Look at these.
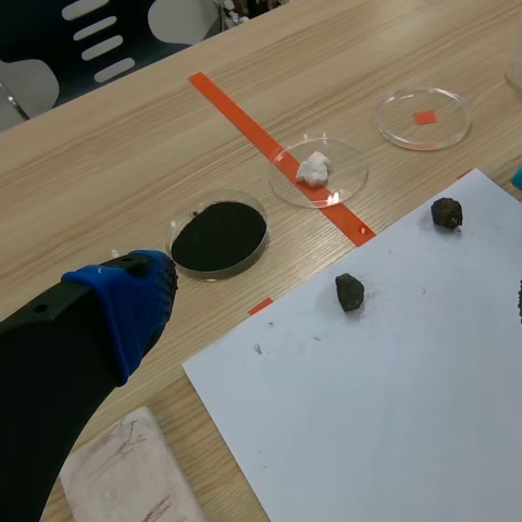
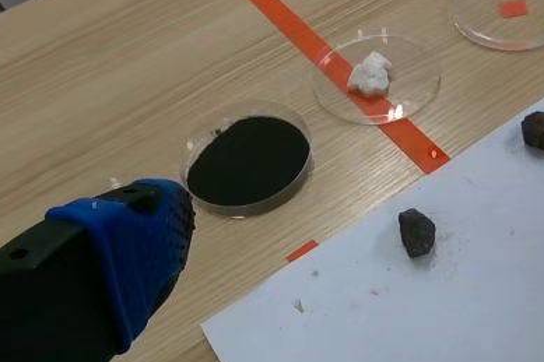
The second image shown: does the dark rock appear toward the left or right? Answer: right
